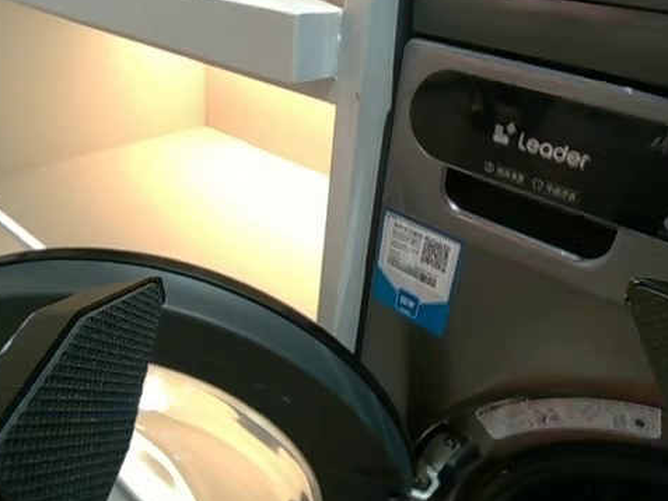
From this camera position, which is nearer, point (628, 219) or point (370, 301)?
point (628, 219)

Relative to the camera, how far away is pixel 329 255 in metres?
0.377

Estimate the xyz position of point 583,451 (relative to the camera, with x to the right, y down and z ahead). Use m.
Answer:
(0.151, 0.122, 0.331)

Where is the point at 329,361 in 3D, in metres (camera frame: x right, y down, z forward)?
(-0.003, 0.067, 0.331)

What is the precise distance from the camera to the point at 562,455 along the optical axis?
34.3cm

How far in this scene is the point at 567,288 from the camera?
11.59 inches

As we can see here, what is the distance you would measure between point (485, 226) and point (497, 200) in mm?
17

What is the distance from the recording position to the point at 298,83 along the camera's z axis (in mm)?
303

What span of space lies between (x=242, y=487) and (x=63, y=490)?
0.309 m

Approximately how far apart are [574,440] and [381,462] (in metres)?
0.126

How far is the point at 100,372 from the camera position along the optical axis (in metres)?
0.086

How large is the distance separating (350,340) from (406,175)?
139mm

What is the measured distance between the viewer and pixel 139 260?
0.948 ft

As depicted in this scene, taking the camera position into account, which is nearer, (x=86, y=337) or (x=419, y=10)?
(x=86, y=337)

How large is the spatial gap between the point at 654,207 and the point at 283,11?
0.675 ft

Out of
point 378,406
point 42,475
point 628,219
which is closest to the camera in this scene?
point 42,475

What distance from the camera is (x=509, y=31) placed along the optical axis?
0.874 feet

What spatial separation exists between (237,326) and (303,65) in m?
0.146

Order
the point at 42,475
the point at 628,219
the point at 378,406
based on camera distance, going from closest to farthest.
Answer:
the point at 42,475 < the point at 628,219 < the point at 378,406

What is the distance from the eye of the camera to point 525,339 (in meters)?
0.323

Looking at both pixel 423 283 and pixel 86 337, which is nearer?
pixel 86 337

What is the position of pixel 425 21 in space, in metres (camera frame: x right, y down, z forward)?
(0.048, -0.122, 0.290)

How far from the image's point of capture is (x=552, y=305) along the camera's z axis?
11.97 inches
